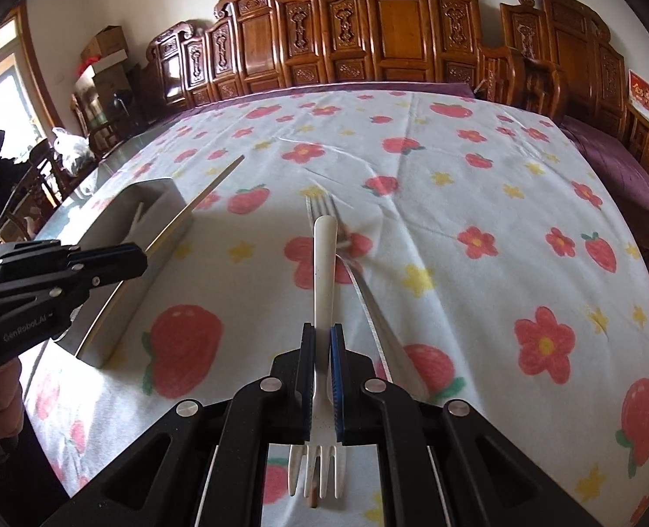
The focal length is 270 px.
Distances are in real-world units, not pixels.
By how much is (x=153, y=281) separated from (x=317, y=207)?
0.584ft

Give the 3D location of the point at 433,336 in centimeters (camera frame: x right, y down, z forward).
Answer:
(6.8, 4.5, 15.3)

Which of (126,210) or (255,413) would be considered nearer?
(255,413)

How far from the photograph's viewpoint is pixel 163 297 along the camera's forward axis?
21.0 cm

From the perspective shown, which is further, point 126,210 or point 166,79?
point 166,79

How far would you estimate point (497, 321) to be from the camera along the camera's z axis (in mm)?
149

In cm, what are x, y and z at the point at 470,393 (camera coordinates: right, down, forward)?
(8.5, 7.4, 12.5)

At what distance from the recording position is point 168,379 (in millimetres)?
159

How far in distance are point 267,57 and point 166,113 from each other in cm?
91.0

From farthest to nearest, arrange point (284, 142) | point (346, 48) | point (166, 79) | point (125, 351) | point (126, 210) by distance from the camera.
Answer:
point (166, 79)
point (346, 48)
point (284, 142)
point (126, 210)
point (125, 351)

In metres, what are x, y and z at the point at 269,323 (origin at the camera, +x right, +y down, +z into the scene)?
(-0.038, 0.041, 0.179)

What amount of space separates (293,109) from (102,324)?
19.39 inches

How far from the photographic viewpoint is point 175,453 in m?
0.046

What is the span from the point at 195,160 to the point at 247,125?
0.130m

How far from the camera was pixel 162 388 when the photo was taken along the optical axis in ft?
0.507

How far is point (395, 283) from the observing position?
7.18 inches

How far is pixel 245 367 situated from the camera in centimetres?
16.0

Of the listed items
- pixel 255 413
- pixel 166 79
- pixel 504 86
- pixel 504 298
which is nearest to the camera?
pixel 255 413

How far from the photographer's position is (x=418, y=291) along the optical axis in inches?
6.91

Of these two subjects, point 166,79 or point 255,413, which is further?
point 166,79

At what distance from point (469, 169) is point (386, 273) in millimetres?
178

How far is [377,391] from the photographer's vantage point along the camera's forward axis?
7.6 cm

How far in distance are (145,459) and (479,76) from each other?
4.200 feet
